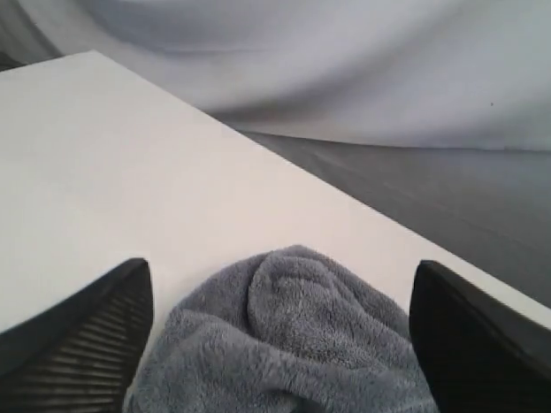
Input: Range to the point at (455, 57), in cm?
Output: 65.6 cm.
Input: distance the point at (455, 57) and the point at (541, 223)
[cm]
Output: 29.9 cm.
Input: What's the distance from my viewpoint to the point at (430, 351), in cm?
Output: 10.9 cm.
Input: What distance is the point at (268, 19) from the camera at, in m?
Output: 0.793 m.
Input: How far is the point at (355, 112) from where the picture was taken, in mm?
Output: 817 mm.
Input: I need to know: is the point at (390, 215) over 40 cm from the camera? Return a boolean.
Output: True
